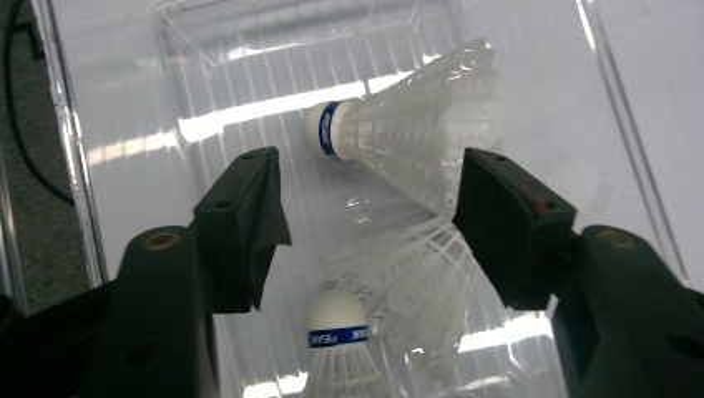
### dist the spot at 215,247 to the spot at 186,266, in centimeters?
approximately 1.2 centimetres

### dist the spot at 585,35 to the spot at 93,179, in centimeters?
approximately 26.2 centimetres

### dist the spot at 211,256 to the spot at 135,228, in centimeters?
approximately 12.0 centimetres

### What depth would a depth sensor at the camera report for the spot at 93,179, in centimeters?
approximately 17.8 centimetres

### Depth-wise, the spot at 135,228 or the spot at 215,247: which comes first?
the spot at 215,247

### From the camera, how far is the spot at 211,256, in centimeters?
approximately 8.0 centimetres

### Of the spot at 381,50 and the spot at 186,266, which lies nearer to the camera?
the spot at 186,266

